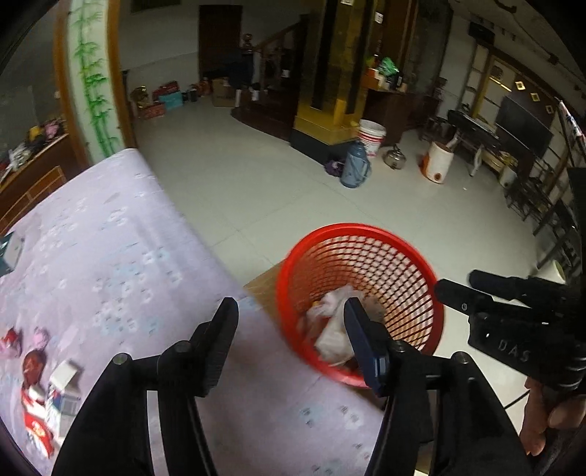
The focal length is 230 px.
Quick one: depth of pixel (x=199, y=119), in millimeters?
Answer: 2592
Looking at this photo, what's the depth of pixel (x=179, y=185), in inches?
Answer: 62.4
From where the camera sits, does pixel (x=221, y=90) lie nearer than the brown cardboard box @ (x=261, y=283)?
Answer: no
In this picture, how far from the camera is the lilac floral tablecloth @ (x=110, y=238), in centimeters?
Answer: 28.5
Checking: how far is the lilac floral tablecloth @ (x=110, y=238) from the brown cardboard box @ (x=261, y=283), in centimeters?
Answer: 28.3
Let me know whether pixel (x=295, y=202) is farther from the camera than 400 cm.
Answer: no
